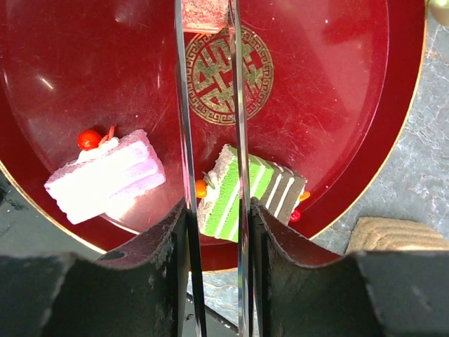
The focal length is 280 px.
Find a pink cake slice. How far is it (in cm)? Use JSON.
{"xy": [85, 189], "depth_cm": 16.8}
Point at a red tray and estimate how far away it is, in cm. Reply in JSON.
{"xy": [332, 67], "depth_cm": 21.8}
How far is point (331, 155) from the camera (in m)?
0.24
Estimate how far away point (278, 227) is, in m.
0.10
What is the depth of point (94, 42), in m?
0.17
